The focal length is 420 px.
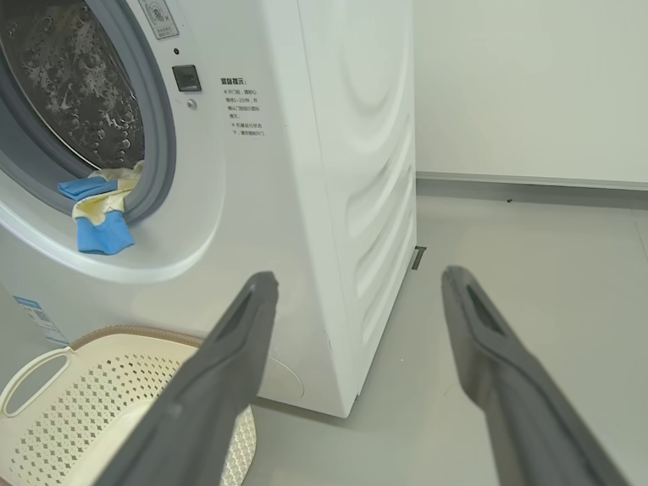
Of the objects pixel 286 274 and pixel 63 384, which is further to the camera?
pixel 63 384

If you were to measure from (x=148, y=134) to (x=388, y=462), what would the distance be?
47.8 centimetres

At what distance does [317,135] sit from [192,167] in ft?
0.44

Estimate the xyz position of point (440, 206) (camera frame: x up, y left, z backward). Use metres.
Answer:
(0.092, -0.293, -1.020)

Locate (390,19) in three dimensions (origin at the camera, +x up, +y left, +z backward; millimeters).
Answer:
(288, -86, -520)

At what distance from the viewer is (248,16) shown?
29.5cm

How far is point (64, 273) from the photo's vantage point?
61.4cm

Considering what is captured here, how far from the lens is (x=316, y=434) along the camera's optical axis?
1.921ft

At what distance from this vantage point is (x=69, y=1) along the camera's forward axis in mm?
524

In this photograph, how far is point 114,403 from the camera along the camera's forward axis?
2.143 ft

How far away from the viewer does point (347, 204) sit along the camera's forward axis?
47.4cm

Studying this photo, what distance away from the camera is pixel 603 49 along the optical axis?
769mm

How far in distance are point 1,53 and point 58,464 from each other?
54.0 cm

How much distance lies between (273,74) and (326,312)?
25.3 centimetres

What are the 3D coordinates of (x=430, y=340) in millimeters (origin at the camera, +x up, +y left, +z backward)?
(-163, -179, -686)

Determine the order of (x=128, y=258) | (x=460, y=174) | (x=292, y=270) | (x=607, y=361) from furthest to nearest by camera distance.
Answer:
(x=460, y=174), (x=607, y=361), (x=128, y=258), (x=292, y=270)

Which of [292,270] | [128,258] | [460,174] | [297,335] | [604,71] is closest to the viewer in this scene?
[292,270]

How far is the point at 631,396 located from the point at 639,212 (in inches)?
21.53

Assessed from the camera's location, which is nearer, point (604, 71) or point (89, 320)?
point (89, 320)

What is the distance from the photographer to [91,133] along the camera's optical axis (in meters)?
0.61

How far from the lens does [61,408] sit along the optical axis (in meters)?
0.59

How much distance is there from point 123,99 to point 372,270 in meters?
0.40

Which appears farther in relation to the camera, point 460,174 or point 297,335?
point 460,174
